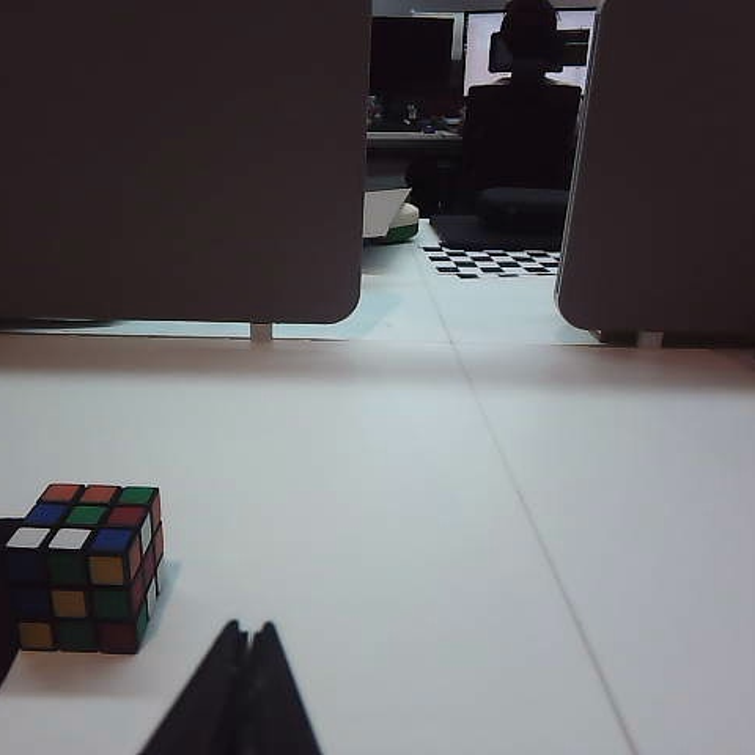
From the wrist camera, does the cube at 87,565 show up left or right of the gripper?
Answer: left
Suppose you drive the end effector forward by 0.1 m. Would you still come up short of the cube at 87,565? Answer yes or no.
Answer: yes
